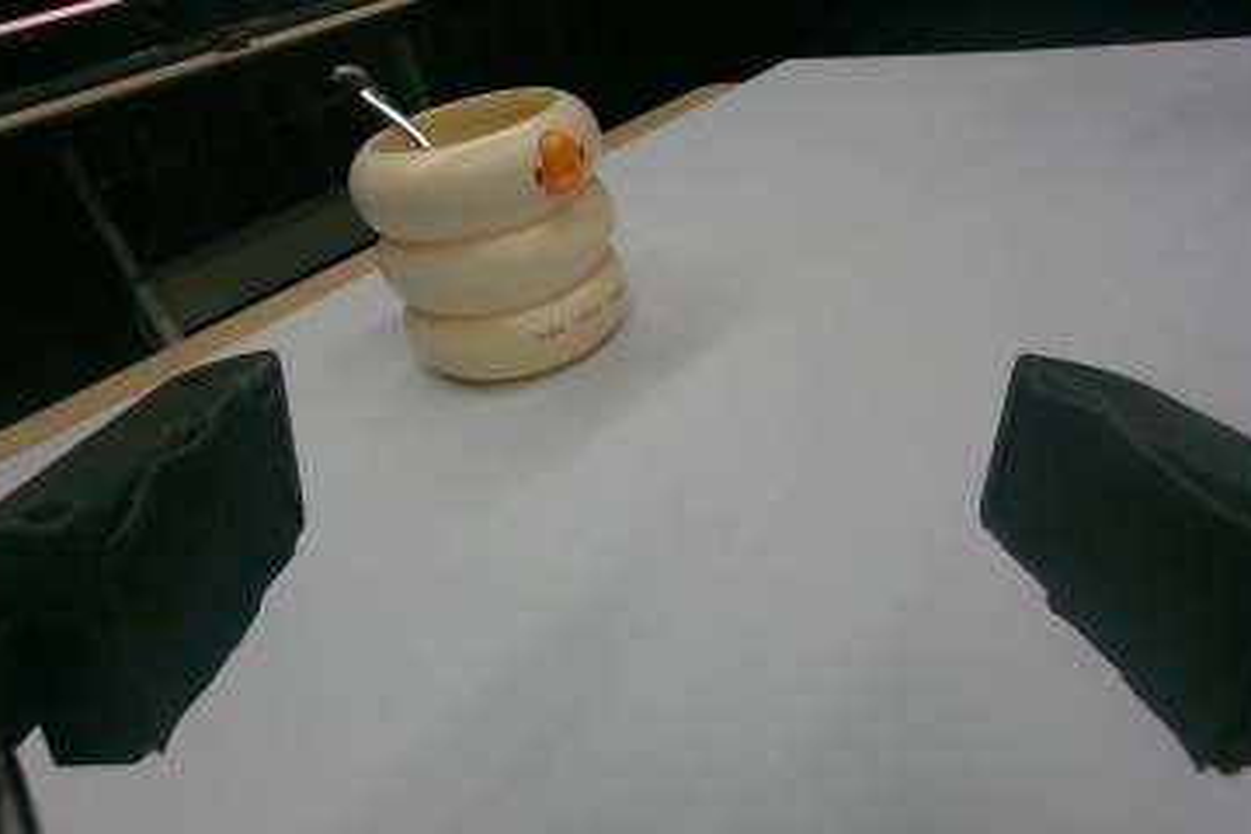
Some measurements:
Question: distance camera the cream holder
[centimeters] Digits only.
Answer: 27.0

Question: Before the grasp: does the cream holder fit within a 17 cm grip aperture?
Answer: yep

